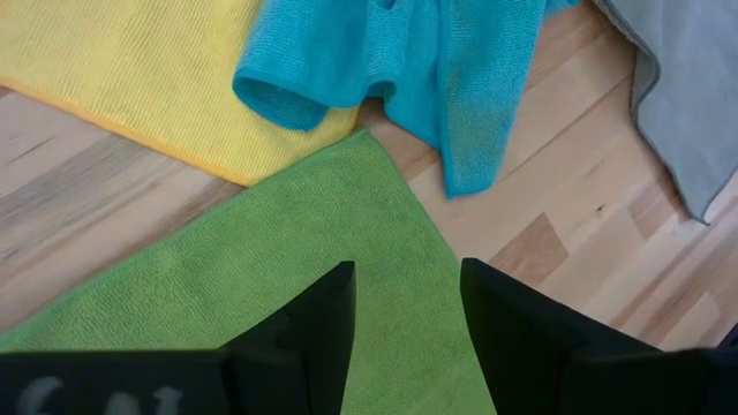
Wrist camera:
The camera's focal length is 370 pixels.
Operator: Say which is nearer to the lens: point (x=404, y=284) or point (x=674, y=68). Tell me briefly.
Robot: Between point (x=404, y=284) and point (x=674, y=68), the lens is nearest to point (x=404, y=284).
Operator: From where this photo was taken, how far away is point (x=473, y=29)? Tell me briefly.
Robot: Point (x=473, y=29) sits 244 mm from the camera.
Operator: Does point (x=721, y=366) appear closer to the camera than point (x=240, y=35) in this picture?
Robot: yes
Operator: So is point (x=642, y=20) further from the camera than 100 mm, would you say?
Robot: yes
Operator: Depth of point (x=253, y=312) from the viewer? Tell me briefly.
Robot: The range from the camera to point (x=253, y=312) is 239 mm.
